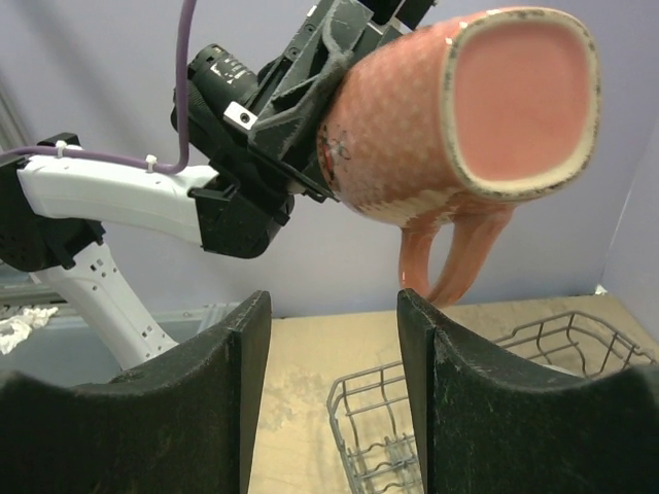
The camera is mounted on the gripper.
Pixel <549, 154> is at a depth of 9.6 centimetres.
In camera coordinates, pixel <217, 207> has a depth of 32.2 centimetres.
From the lens, pixel <515, 138> is about 9.4 centimetres away.
The distance from pixel <268, 205> to pixel <549, 154> is 24.9 centimetres.
Pixel <451, 378> has a depth from the camera of 7.9 centimetres.
Straight-line distance, pixel <515, 138> to pixel <83, 107>: 72.9 centimetres.
From the lens, pixel <268, 205> is about 32.1 centimetres away.
